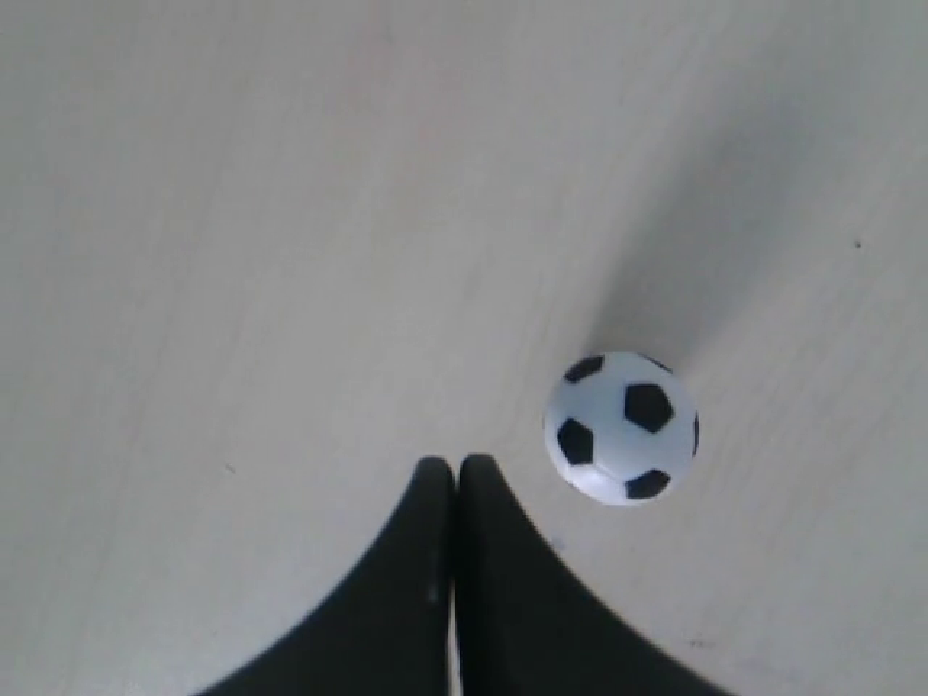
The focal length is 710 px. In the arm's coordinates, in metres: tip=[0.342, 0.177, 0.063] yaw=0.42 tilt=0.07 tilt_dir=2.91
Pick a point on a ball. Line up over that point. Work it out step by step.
Ball: at (619, 416)
Going straight down, the gripper lands at: (471, 360)
Offset right in the image ≈ 0.031 m
Offset up in the image ≈ 0.001 m
Image right, in the arm's axes = (cos(yaw), sin(yaw)) = (cos(0.42), sin(0.42)) = (0.913, 0.408)
Image up, in the arm's axes = (-sin(yaw), cos(yaw)) = (-0.408, 0.913)
Move = offset right × image right + offset up × image up = 0.031 × (0.913, 0.408) + 0.001 × (-0.408, 0.913) = (0.028, 0.014) m
New position = tip + move = (0.342, 0.177) + (0.028, 0.014) = (0.370, 0.191) m
Length of the move = √(0.028² + 0.014²) = 0.031 m
Already lined up (within 0.02 m)? 0.031 ≥ 0.02, so no
